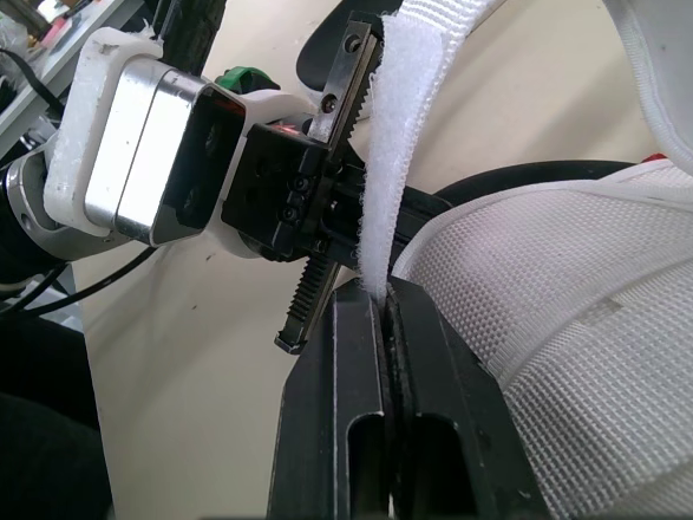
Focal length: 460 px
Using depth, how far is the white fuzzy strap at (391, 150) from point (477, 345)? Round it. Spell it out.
Four centimetres
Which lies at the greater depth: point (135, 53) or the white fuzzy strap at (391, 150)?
Point (135, 53)
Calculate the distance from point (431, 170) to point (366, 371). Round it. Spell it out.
Fifteen centimetres
